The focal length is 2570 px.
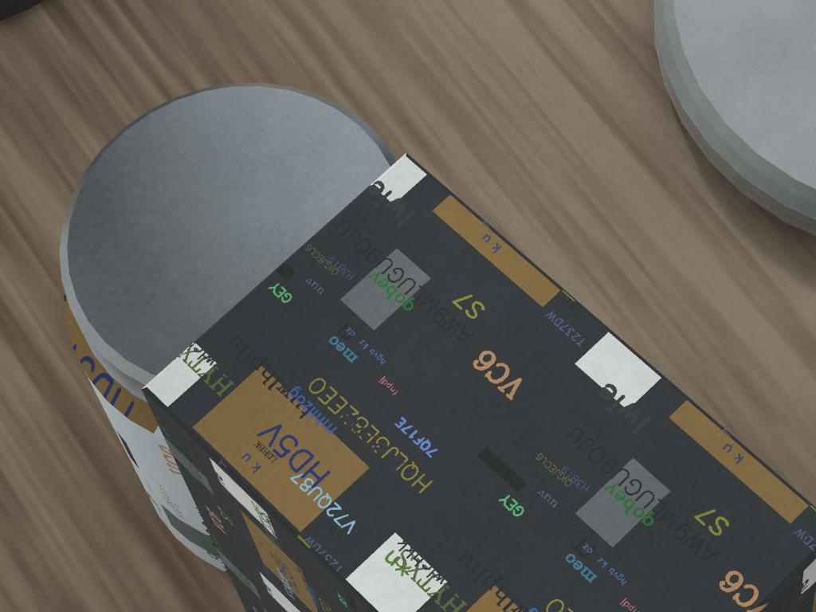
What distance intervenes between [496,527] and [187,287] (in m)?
0.12

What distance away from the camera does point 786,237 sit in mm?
622

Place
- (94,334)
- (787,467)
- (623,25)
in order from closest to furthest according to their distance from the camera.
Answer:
1. (94,334)
2. (787,467)
3. (623,25)

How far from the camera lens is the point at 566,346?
0.43m

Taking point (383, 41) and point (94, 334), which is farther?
point (383, 41)

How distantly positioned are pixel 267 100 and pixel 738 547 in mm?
166

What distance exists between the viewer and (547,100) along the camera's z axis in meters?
0.65

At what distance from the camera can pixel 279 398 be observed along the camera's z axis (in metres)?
0.43

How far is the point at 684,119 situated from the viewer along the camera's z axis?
62.8cm

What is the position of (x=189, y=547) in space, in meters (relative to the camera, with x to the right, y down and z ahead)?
(-0.050, 0.056, 0.593)

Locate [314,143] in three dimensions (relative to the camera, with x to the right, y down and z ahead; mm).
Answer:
(-19, -33, 524)

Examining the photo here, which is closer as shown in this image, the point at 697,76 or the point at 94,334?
the point at 94,334

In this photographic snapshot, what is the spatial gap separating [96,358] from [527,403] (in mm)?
132

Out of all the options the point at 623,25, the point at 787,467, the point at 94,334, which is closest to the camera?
the point at 94,334

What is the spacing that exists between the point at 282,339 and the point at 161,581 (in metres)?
0.18

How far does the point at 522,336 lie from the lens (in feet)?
1.41

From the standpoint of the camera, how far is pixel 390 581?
1.353 feet

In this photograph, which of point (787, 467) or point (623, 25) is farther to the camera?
point (623, 25)

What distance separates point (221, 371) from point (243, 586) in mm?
90

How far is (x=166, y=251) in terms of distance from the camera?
0.52 meters

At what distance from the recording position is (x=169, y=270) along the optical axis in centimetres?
51.4

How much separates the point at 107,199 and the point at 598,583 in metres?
0.16

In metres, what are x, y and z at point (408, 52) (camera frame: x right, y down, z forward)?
(0.000, -0.065, 0.655)
